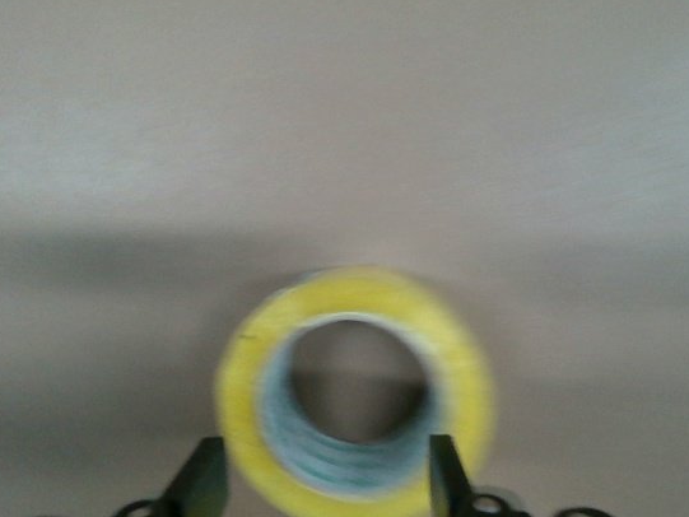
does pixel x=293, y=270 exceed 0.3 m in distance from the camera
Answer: no
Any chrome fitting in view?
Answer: no
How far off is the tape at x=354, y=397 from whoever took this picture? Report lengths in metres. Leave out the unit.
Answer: 0.234
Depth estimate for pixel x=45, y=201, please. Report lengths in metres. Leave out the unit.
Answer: 0.233
